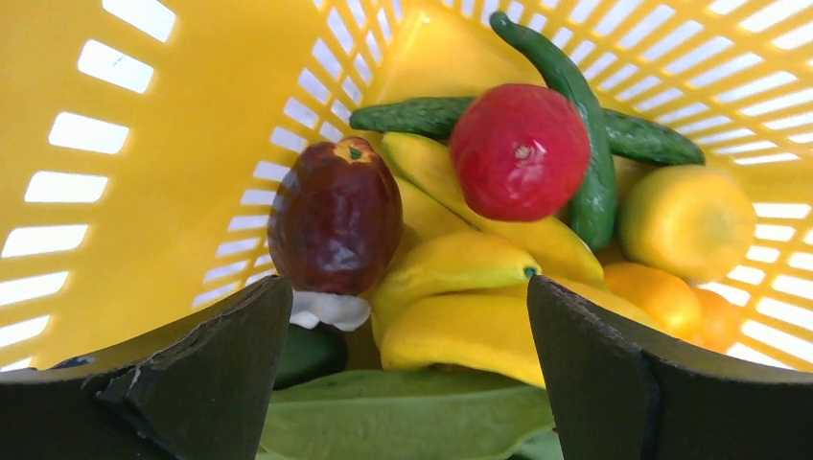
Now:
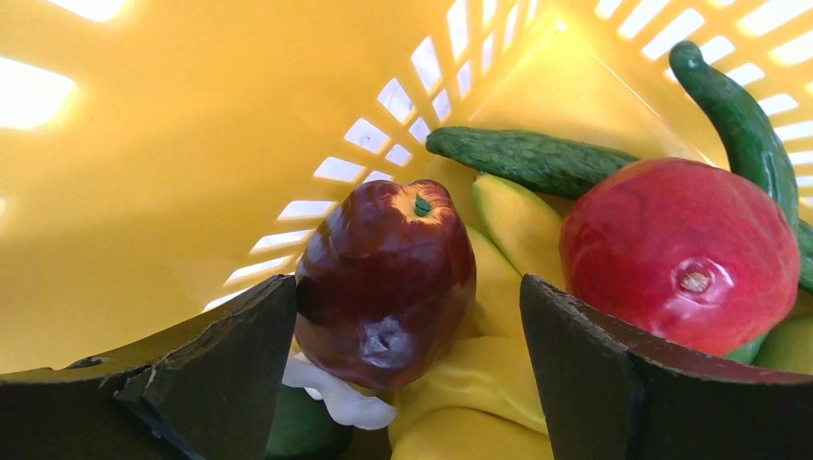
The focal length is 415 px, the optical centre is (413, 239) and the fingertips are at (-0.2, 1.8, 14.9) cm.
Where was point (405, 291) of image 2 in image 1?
[354, 212]
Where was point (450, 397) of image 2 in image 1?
[401, 293]
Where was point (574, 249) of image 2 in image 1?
[456, 160]
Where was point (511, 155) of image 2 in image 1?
[409, 116]
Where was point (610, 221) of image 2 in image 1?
[470, 132]
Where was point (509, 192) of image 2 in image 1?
[409, 139]
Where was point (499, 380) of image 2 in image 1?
[426, 266]
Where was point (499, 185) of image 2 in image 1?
[401, 136]
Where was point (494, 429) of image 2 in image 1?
[447, 305]
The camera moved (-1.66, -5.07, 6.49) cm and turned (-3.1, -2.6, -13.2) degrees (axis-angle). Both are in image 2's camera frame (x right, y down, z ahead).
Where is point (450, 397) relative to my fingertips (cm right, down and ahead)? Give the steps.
In image 1: (401, 293)
Lens distortion: small
Without the rotation = (401, 293) rotated by (3.1, 2.6, 13.2) degrees = (410, 268)
Shift in y = 268 − 397 = -129 px
Pixels from centre = 268 − 239 = 29 px
Depth = (focal length × move down − pixels from centre × move ahead) ÷ shift = (415 × (-5.07) − 29 × 6.49) ÷ (-129) = (-2104.05 − 188.21) ÷ (-129) = -2292.26 ÷ (-129) = 17.8 cm
Right of the camera = (x − centre x) × depth ÷ focal length = (450 − 413) × 17.8 ÷ 415 = 1.6 cm
Down from the camera = (y − centre y) × depth ÷ focal length = (397 − 239) × 17.8 ÷ 415 = 6.8 cm
From the fingertips = (right, down, depth) − fingertips = (1.6, 6.8, 17.8) − (-0.2, 1.8, 14.9) = (1.8, 5.0, 2.9) cm
Between the fingers? no
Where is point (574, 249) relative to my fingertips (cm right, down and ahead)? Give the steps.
In image 1: (456, 160)
Lens distortion: small
Without the rotation = (456, 160) rotated by (3.1, 2.6, 13.2) degrees = (495, 150)
Shift in y = 150 − 249 = -99 px
Pixels from centre = 150 − 239 = -89 px
Depth = (focal length × move down − pixels from centre × move ahead) ÷ shift = (415 × (-5.07) − (-89) × 6.49) ÷ (-99) = (-2104.05 − (-577.61)) ÷ (-99) = -1526.44 ÷ (-99) = 15.4 cm
Right of the camera = (x − centre x) × depth ÷ focal length = (574 − 413) × 15.4 ÷ 415 = 6.0 cm
Down from the camera = (y − centre y) × depth ÷ focal length = (249 − 239) × 15.4 ÷ 415 = 0.4 cm
From the fingertips = (right, down, depth) − fingertips = (6.0, 0.4, 15.4) − (-0.2, 1.8, 14.9) = (6.2, -1.4, 0.5) cm
Between the fingers? no
